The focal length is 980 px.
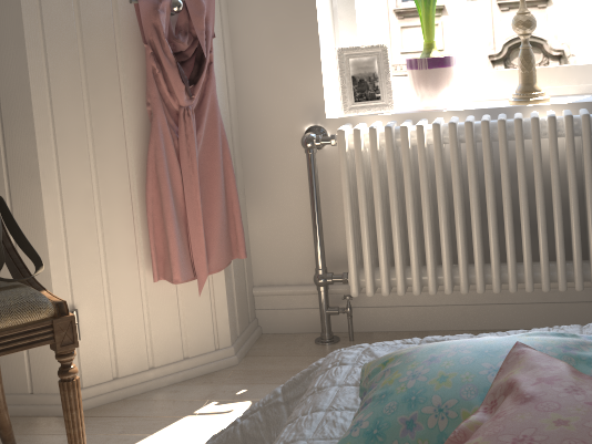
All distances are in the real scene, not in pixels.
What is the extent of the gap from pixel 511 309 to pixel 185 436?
112 centimetres

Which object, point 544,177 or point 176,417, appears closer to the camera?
point 176,417

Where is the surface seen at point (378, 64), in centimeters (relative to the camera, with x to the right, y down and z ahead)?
(26, -50, 310)

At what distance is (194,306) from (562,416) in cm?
219

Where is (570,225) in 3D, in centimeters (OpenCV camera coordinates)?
(82, 1, 291)

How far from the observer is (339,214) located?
3145 millimetres

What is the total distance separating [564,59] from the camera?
3.12 m

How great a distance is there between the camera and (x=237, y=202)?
2.93 m

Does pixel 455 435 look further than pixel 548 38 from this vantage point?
No

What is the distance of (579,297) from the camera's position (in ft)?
9.91

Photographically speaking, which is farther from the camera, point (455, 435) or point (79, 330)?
point (79, 330)

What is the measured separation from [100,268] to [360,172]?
0.80m

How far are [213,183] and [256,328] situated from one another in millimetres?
602

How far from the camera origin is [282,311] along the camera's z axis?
10.6 ft

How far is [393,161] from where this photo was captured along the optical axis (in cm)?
290

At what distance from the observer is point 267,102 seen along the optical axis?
312cm

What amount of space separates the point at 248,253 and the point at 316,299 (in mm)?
266

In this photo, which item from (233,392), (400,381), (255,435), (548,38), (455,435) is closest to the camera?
(455,435)

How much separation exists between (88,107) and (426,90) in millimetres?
1044

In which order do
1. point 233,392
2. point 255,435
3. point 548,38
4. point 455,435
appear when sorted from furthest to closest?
point 548,38 > point 233,392 > point 255,435 > point 455,435

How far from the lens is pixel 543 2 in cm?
310

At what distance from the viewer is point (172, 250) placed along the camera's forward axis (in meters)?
2.76

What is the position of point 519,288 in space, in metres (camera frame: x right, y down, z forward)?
(0.69, 0.20, 3.05)
